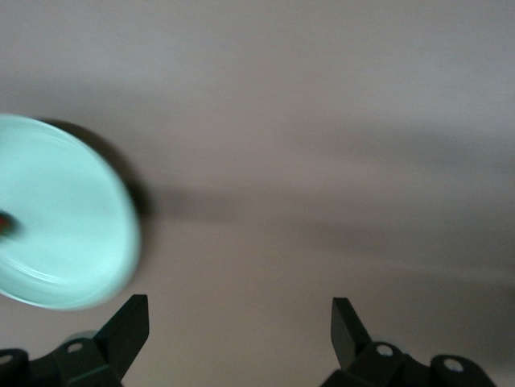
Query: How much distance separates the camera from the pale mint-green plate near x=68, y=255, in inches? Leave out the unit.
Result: 12.9
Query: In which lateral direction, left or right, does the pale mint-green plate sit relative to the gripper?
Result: left
